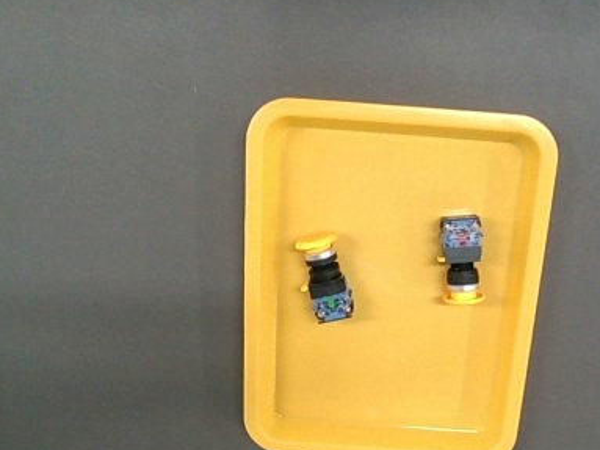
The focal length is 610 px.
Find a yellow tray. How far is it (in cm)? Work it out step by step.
Location: (414, 380)
Endpoints: (245, 273), (535, 294)
Span in pixels = √((535 - 245)² + (294 - 273)²) = 291 px
Physical span ≈ 26.1 cm
Distance = focal length · physical span / span in pixels = 610 · 26.1 / 291 = 54.7 cm
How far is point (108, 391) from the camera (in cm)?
61.4
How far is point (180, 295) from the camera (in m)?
0.584
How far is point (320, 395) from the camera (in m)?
0.608
